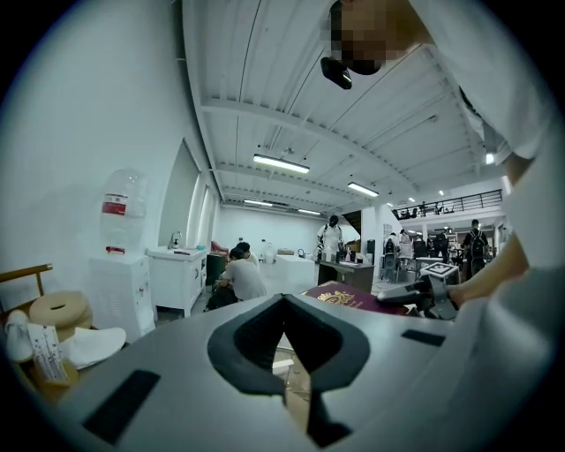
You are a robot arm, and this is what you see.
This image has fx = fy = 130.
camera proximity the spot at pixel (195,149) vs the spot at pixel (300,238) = spot at pixel (195,149)
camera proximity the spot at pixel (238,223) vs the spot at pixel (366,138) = spot at pixel (366,138)
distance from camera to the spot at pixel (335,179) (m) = 3.83
